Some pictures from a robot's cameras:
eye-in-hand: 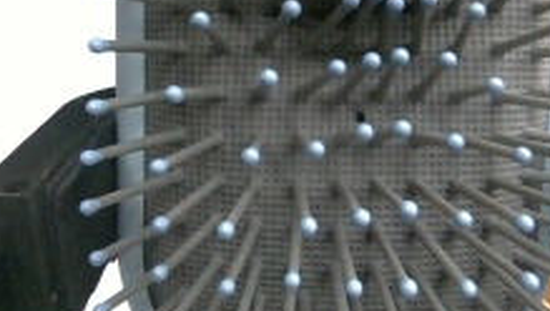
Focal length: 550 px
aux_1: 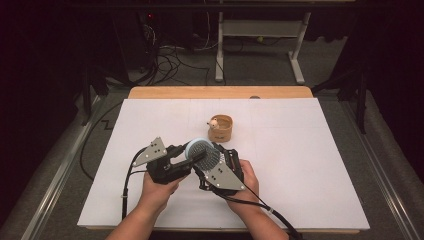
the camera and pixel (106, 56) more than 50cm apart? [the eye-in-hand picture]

no

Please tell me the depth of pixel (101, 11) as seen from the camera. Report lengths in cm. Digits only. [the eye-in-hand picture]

40.1

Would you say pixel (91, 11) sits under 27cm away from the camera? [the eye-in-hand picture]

no

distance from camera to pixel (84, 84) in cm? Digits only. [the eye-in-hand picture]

32.3

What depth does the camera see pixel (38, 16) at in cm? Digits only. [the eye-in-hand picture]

35.7

